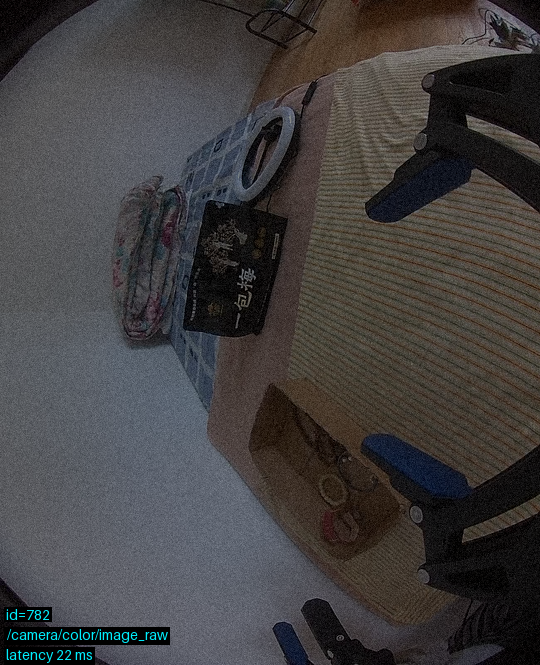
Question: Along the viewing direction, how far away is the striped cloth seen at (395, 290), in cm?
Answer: 27.7 centimeters.

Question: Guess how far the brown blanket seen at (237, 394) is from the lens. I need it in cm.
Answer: 58.2 centimeters.

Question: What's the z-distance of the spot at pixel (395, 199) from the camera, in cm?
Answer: 7.7 centimeters.

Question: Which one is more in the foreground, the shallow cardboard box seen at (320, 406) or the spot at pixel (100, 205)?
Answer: The shallow cardboard box seen at (320, 406).

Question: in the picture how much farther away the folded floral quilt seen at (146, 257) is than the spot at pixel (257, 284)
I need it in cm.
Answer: 51.5 centimeters.

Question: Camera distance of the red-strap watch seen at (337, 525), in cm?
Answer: 28.1 centimeters.

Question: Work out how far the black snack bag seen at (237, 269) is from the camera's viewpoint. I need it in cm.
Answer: 43.2 centimeters.

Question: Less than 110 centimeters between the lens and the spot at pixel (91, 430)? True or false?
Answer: True.

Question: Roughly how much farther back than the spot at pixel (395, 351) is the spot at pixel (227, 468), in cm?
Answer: 33.1 centimeters.

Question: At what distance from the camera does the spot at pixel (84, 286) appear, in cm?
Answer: 116.1 centimeters.

